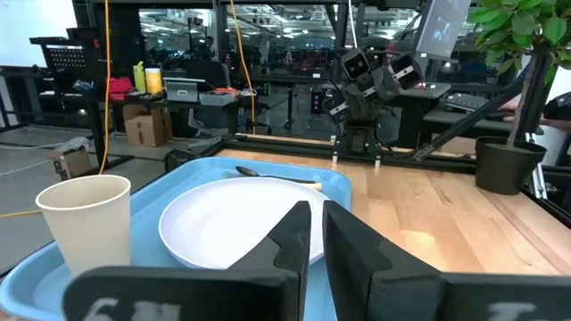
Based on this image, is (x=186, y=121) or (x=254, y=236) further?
(x=186, y=121)

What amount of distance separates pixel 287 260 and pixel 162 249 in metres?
0.379

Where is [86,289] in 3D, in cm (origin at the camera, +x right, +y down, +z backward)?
(-2.5, 1.6, -3.6)

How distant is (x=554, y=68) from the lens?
54.9cm

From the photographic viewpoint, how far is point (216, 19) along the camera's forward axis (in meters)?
3.304

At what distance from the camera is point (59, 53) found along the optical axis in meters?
2.349

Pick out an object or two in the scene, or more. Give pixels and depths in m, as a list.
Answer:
- plate (223,222): 0.447 m

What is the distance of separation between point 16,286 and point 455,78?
11.034 ft

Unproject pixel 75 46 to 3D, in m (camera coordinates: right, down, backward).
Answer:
(-1.729, -0.946, -2.322)

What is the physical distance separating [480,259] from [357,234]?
1.364ft

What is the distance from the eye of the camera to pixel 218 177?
0.614 m

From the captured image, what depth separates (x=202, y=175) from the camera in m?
0.626

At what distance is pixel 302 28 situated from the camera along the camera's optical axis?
11.657 feet

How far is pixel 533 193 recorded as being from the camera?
594mm

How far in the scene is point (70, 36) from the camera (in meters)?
2.265

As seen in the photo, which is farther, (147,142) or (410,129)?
(147,142)

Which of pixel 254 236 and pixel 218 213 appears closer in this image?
pixel 254 236

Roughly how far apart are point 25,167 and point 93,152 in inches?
26.12
